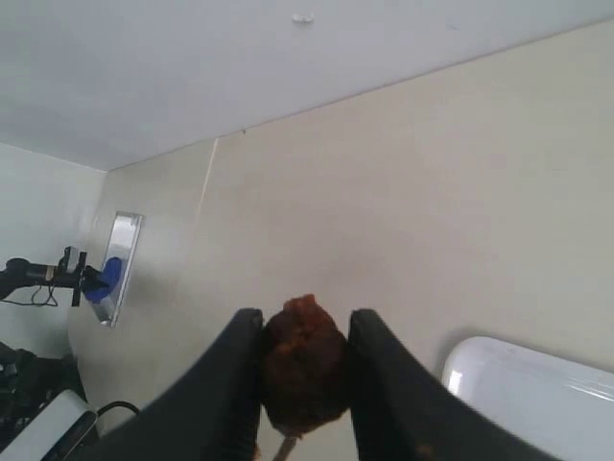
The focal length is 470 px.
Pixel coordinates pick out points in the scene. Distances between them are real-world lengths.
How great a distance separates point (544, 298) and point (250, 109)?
0.48 m

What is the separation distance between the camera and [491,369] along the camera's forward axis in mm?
305

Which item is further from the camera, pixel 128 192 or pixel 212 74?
pixel 128 192

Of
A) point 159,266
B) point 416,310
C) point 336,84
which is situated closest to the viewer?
point 416,310

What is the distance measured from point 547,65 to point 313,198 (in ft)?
0.92

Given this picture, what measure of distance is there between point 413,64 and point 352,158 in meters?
0.12

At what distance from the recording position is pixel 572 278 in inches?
11.01

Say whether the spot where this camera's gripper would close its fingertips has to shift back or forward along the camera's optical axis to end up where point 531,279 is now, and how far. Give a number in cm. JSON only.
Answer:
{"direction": "forward", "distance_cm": 18.1}

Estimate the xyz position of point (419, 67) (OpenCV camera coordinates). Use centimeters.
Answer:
(10.2, -12.9, 42.4)

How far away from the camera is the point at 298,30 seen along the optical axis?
0.41 meters

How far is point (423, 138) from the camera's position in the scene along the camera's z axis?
419mm

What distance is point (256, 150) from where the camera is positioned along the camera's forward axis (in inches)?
28.45

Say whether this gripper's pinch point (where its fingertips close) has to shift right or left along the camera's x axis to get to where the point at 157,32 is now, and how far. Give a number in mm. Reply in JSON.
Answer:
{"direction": "left", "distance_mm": 149}

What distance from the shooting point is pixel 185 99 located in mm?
702

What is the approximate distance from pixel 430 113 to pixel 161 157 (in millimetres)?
966

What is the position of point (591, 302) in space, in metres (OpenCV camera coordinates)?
(0.160, 0.050, 0.267)

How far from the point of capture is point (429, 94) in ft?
1.40

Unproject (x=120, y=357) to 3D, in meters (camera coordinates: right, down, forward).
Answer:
(-0.427, 0.336, 1.099)

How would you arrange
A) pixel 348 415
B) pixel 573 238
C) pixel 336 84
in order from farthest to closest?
1. pixel 336 84
2. pixel 348 415
3. pixel 573 238

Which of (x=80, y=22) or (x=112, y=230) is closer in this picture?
(x=80, y=22)

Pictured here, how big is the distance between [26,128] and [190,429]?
5.046 ft

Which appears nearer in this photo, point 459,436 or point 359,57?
point 459,436

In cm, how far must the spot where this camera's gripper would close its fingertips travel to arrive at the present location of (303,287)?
40.0

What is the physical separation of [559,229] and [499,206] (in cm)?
4.8

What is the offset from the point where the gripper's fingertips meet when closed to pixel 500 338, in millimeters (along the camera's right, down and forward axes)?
(126, 50, 187)

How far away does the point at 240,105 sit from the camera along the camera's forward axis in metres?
0.66

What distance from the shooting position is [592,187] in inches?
11.17
